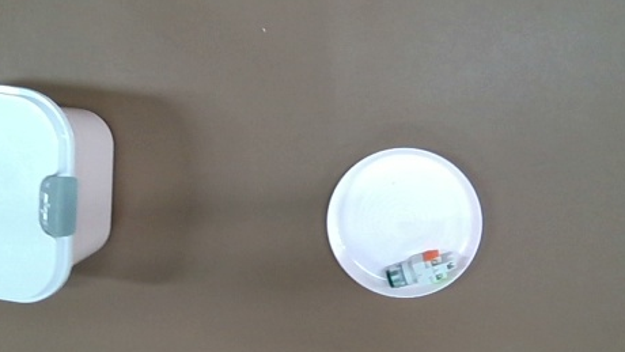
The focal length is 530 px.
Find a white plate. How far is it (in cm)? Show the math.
Pixel: (405, 201)
Edges: (326, 222), (481, 222)
Apparent size = 481 − 326 = 155 px
Physical size ≈ 18.6 cm
Depth = focal length × physical size / apparent size = 530 × 18.6 / 155 = 63.6 cm
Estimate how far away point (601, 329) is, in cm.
63.1
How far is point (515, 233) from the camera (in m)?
0.632
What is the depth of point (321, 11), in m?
0.631
